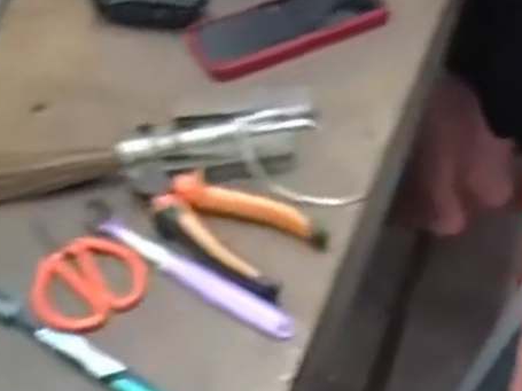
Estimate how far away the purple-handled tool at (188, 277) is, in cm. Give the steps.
Opposite edges: (97, 225), (295, 333)
True size parallel to the image plane ≈ 14.6 cm
Size in the image = √((295 − 97)² + (333 − 225)²) = 226 px
Focal length ≈ 890 px
Depth = focal length × true size ÷ size in the image = 890 × 14.6 ÷ 226 = 57.5 cm
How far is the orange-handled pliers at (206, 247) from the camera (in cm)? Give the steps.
Opposite edges: (131, 173), (325, 244)
True size parallel to the image plane ≈ 13.9 cm
Size in the image = √((325 − 131)² + (244 − 173)²) = 207 px
Depth = focal length × true size ÷ size in the image = 890 × 13.9 ÷ 207 = 59.8 cm
